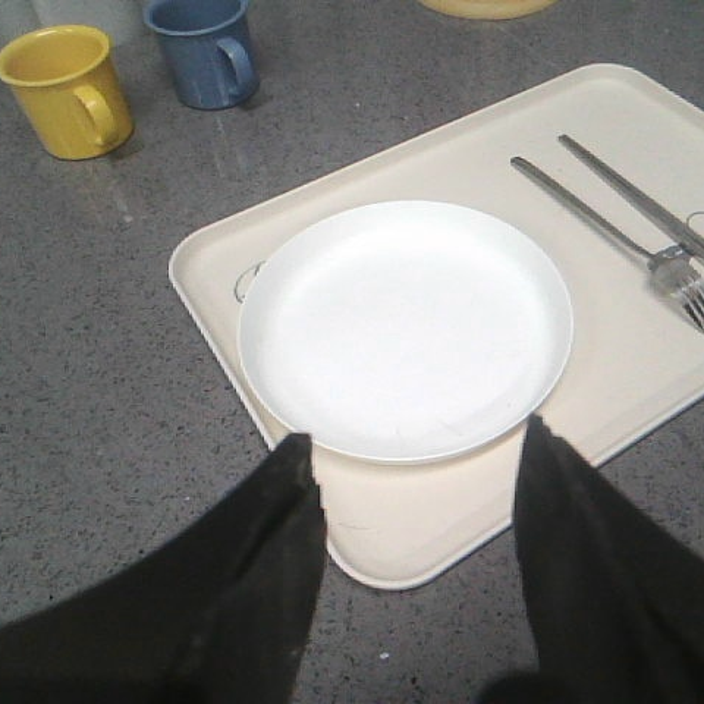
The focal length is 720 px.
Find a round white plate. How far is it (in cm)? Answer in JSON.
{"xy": [405, 333], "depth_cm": 40.7}
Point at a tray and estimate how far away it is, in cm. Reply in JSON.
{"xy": [402, 521], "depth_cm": 33.8}
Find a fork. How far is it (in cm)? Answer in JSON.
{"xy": [676, 279], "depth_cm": 41.0}
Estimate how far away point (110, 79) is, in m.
0.506
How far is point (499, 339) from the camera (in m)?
0.400
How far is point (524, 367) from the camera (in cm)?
38.6
